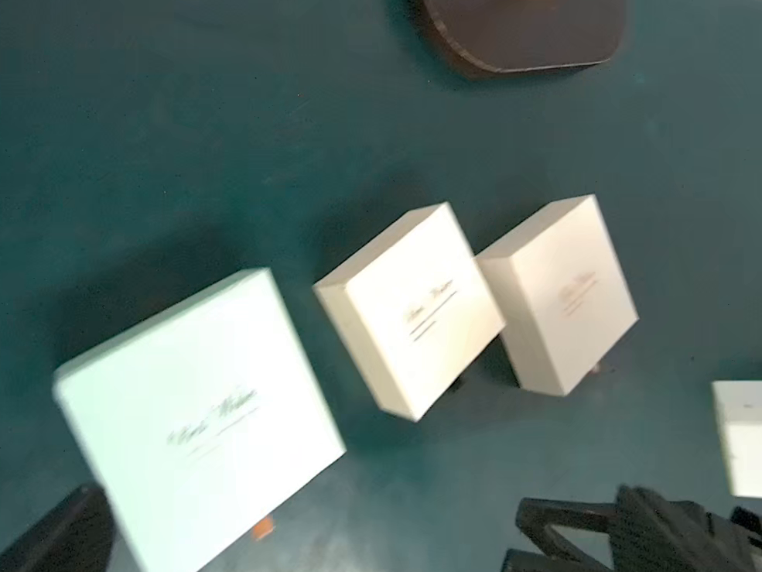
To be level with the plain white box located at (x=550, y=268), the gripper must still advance 21.6 cm.
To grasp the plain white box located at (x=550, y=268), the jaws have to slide right.
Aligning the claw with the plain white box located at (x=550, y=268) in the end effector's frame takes 11.4 cm right and 7.9 cm down.
